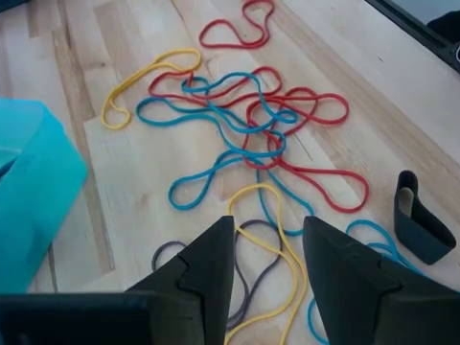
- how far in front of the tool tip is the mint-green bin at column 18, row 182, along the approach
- approximately 8.7 cm
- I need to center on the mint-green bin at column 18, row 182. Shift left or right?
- left
